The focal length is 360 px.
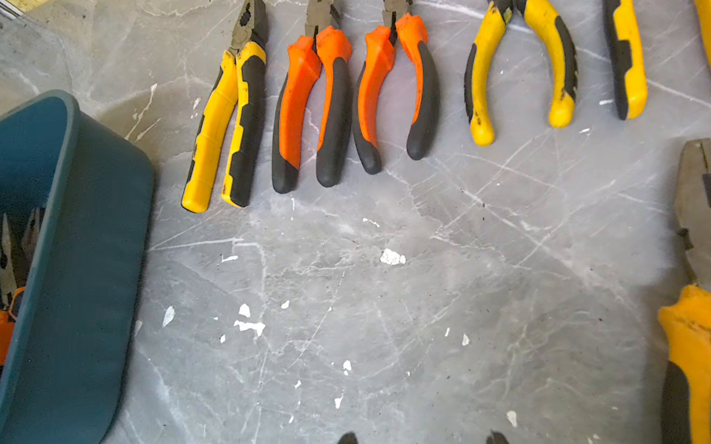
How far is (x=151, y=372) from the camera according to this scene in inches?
10.14

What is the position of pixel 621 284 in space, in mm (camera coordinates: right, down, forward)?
(116, 25, 139)

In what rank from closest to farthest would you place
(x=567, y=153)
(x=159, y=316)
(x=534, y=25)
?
(x=567, y=153), (x=534, y=25), (x=159, y=316)

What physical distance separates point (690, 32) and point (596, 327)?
0.477ft

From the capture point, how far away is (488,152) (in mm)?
192

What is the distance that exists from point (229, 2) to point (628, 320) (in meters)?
0.399

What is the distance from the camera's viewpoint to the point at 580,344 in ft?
0.458

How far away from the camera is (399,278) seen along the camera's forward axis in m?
0.192

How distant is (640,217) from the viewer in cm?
14.4

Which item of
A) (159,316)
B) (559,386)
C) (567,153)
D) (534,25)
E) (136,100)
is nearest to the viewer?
(559,386)

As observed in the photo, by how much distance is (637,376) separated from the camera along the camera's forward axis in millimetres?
126

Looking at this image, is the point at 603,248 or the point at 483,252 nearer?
the point at 603,248

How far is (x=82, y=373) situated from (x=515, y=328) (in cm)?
25.7

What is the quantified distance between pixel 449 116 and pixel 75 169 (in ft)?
0.788

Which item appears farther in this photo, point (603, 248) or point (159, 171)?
point (159, 171)

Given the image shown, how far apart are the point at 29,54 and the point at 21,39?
5.1 cm

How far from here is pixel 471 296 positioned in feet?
0.557

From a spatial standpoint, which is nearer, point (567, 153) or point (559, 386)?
point (559, 386)

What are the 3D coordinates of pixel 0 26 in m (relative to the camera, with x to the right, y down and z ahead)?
(-0.507, -0.261, 0.641)

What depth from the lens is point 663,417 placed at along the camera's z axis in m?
0.110

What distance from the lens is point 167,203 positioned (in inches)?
12.25

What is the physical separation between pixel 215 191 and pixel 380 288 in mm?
156

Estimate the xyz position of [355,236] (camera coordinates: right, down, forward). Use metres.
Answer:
(0.002, 0.009, 0.215)
